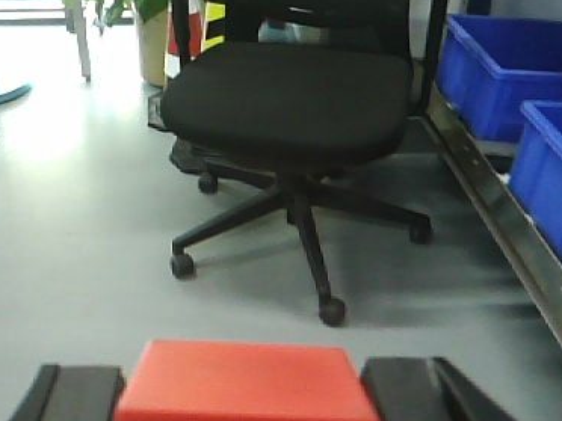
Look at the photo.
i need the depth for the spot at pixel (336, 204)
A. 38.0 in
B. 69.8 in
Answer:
B.
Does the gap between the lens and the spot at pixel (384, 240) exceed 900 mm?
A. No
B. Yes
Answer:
B.
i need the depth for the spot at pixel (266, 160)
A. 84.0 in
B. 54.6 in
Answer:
B.
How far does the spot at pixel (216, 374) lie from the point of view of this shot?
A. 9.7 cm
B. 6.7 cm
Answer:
A.
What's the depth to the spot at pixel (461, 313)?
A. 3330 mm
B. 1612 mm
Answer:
B.
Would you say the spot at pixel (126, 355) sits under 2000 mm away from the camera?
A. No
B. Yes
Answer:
B.
